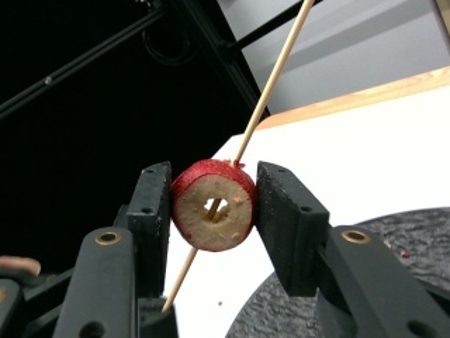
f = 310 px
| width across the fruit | 1 inch |
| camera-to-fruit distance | 3 inches |
